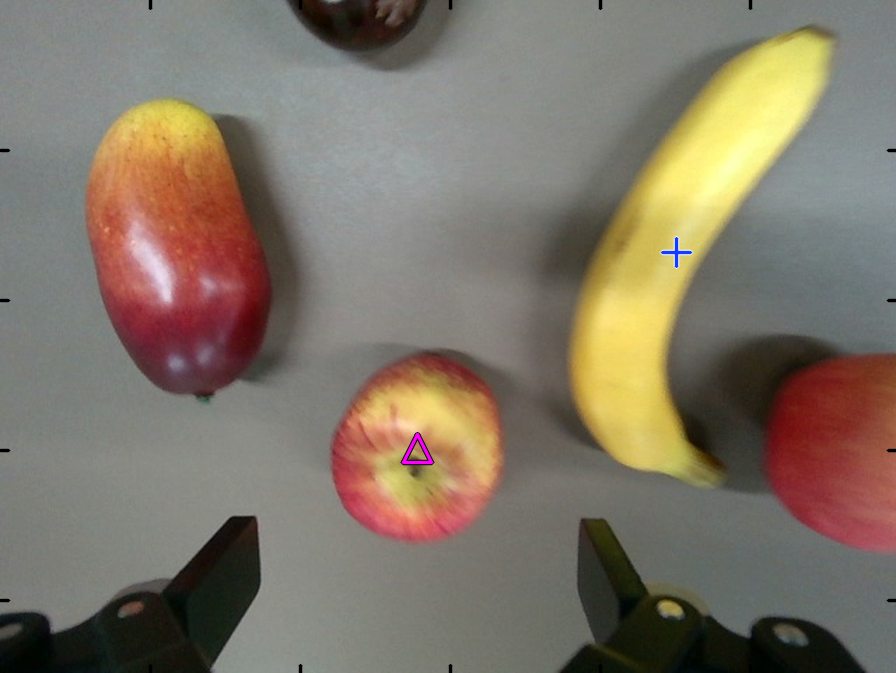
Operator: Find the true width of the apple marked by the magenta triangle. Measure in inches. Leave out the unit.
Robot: 2.6
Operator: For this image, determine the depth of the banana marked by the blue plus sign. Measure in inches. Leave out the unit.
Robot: 8.1
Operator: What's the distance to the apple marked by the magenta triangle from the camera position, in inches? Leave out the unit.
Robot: 8.2
